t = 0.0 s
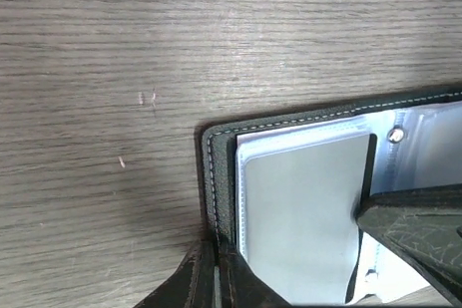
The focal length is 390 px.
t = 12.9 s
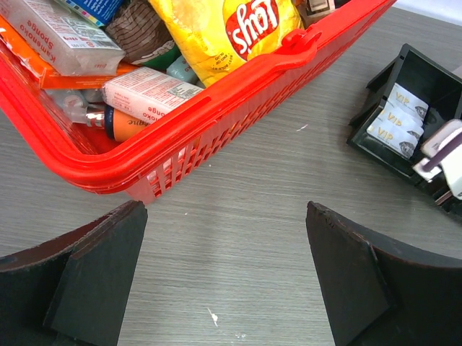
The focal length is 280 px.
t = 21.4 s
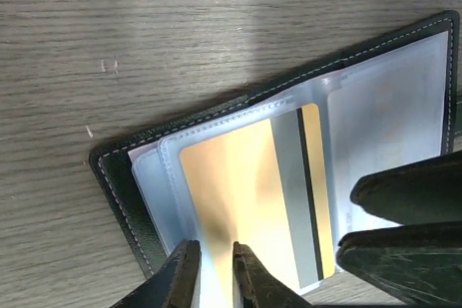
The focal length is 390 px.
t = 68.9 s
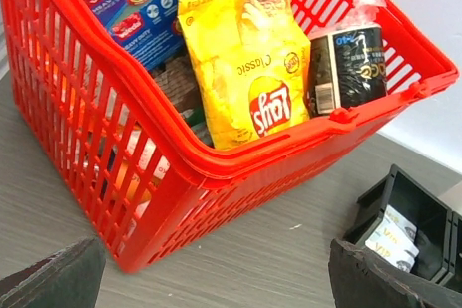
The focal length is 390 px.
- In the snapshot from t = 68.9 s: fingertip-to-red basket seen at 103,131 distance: 18.5 cm.
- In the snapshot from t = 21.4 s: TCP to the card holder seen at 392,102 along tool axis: 5.2 cm.
